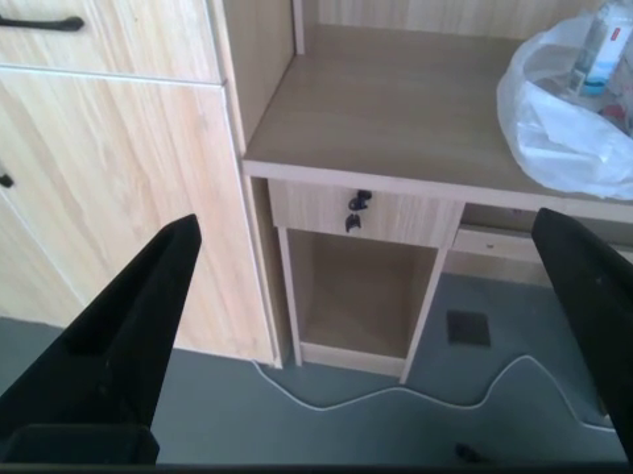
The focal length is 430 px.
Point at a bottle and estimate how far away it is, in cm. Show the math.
Pixel: (607, 34)
Endpoints: (585, 37), (622, 55)
Size in the image = √((622 − 585)² + (55 − 37)²) = 41 px
Actual size ≈ 5.2 cm
Depth = focal length × actual size / size in the image = 430 × 5.2 / 41 = 54.5 cm
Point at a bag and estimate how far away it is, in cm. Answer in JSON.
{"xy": [575, 152], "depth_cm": 49.0}
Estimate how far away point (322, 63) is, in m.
0.74
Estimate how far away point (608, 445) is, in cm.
94.6
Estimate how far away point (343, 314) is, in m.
1.03
